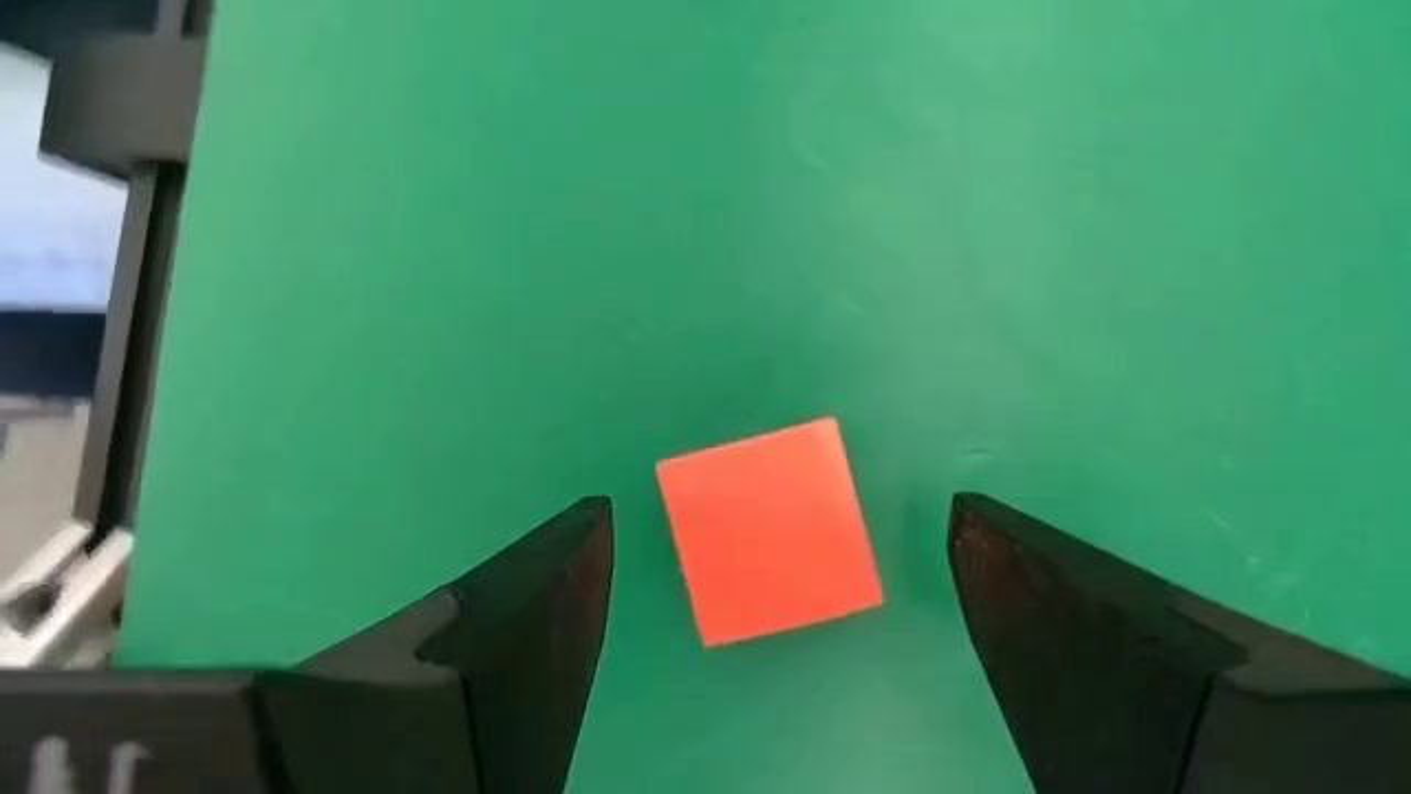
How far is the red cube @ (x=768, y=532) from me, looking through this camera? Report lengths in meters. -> Roughly 0.113 m.
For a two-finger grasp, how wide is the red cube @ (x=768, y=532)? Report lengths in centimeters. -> Roughly 3.0 cm.
